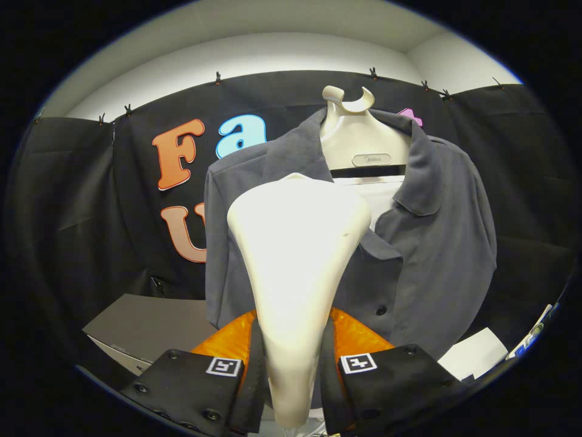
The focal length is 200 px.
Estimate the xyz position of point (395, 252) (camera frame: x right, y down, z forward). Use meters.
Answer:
(0.118, 0.043, 0.195)

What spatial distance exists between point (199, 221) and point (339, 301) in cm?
82.6

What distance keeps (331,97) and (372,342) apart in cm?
30.0

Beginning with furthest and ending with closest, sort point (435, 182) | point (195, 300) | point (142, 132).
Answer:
point (142, 132) → point (195, 300) → point (435, 182)

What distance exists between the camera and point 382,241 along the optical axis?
7.98 inches

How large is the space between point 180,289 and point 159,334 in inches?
28.14

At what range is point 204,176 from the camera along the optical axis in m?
0.810

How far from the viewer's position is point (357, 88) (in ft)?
2.340

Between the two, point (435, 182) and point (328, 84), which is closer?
point (435, 182)

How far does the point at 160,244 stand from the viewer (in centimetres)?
88.3

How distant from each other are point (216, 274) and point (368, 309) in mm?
195

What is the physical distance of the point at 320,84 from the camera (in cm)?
71.7

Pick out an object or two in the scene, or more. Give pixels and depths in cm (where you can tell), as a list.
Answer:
- dark grey button-up shirt (432,243): 20.3 cm
- white hanger stand (362,136)

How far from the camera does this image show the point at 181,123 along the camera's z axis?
73.0 centimetres

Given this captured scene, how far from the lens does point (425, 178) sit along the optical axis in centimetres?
19.4

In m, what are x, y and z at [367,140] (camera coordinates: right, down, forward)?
(0.099, -0.117, 0.222)

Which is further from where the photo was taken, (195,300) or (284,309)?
(195,300)

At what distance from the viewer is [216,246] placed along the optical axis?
0.219m
